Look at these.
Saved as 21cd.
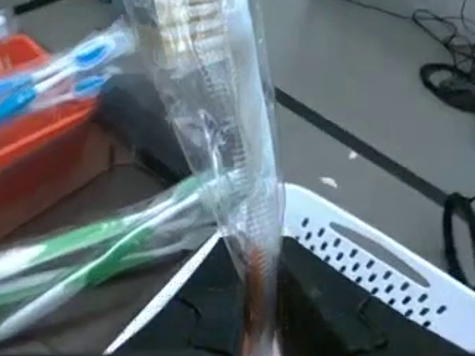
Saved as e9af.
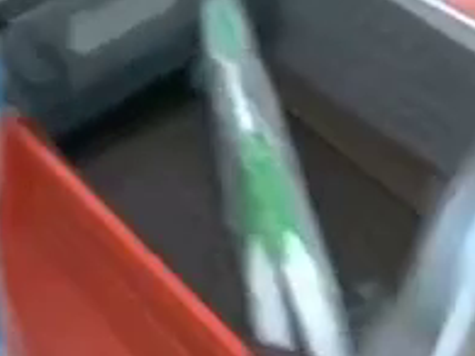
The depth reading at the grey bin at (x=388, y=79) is 35.0 cm.
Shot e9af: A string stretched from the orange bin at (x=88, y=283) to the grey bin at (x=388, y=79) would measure 15.4 cm.
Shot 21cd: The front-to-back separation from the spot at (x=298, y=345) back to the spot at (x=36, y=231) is 24.5 cm.
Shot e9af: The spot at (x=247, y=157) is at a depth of 32.6 cm.
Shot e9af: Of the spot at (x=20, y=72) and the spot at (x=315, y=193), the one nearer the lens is the spot at (x=20, y=72).
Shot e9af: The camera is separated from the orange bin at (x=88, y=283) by 31.0 cm.
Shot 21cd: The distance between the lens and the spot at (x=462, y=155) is 182.4 cm.
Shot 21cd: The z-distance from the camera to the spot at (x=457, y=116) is 199.2 cm.
